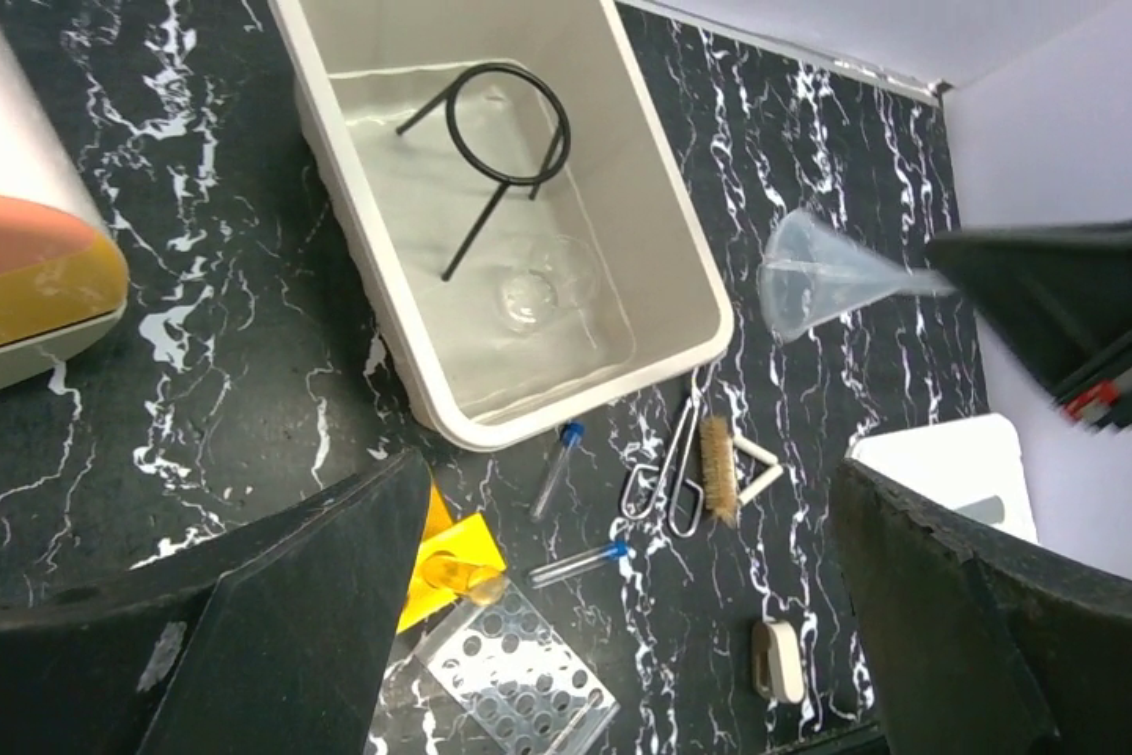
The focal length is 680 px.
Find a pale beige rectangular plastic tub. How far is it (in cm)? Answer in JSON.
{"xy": [500, 386], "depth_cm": 52.0}
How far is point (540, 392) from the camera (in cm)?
52.6
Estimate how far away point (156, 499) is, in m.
0.404
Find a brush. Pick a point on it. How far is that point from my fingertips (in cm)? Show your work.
Where the fingertips would meet: pixel (623, 465), depth: about 14.9 cm
Brush: pixel (717, 441), depth: about 59.9 cm
Forward = object depth - fingertip depth = 59.9 - 14.9 = 45.0 cm
Right of the fingertips: about 7.6 cm
Down from the fingertips: about 3.2 cm
Distance = sqrt(forward^2 + right^2 + down^2) = sqrt(45.0^2 + 7.6^2 + 3.2^2) = 45.7 cm
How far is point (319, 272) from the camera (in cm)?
47.3
